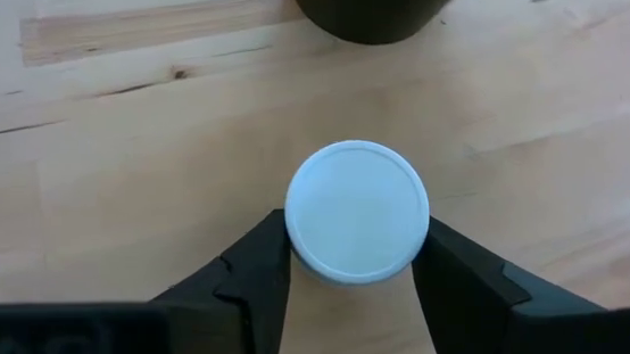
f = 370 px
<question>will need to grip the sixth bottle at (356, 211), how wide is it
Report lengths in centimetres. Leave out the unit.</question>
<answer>3.7</answer>
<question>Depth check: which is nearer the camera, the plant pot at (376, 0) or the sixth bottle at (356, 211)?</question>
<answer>sixth bottle</answer>
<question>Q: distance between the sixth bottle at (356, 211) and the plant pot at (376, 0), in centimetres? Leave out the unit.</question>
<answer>9.8</answer>
